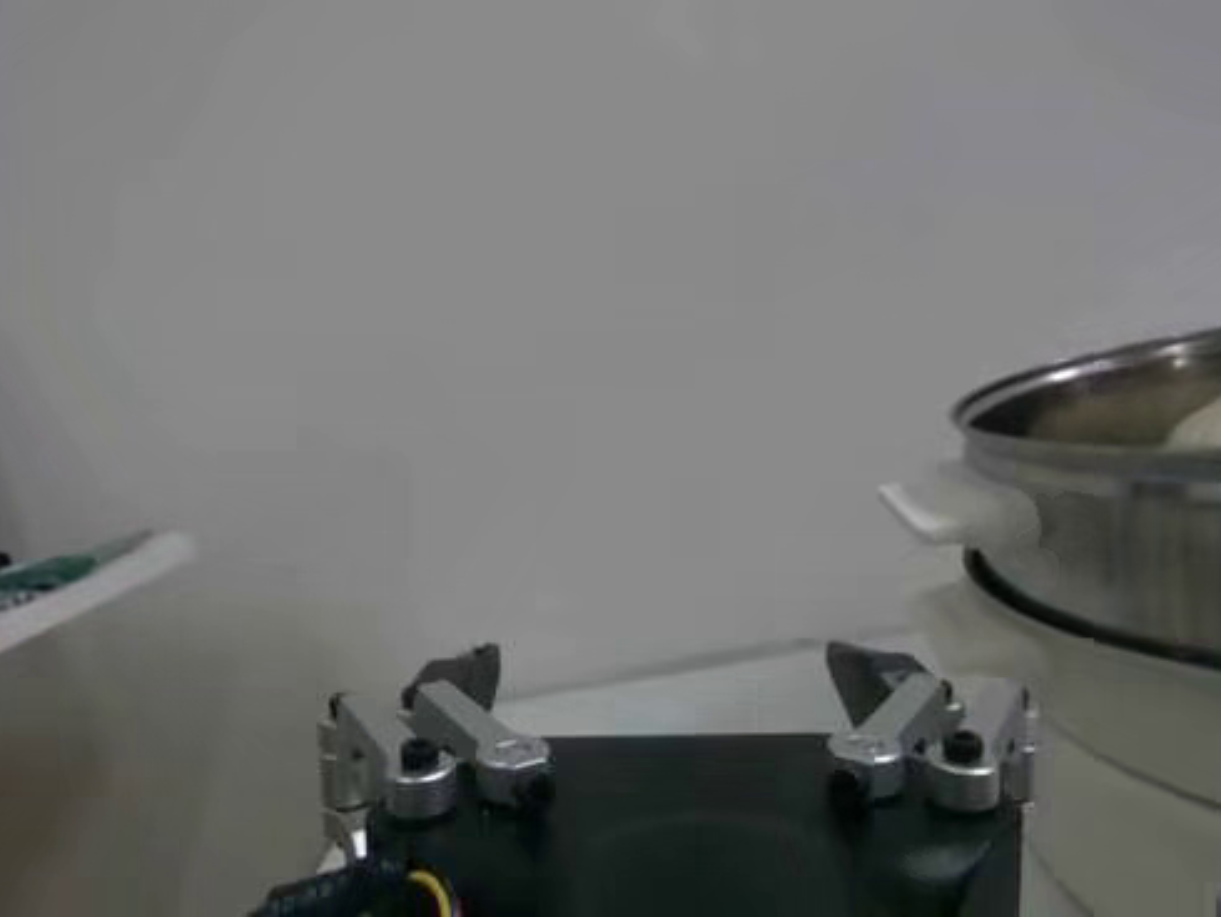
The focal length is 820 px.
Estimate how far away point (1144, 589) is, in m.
0.278
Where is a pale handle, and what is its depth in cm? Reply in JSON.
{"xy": [968, 512], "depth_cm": 32.6}
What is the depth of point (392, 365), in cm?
67.4
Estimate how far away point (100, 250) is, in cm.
67.4
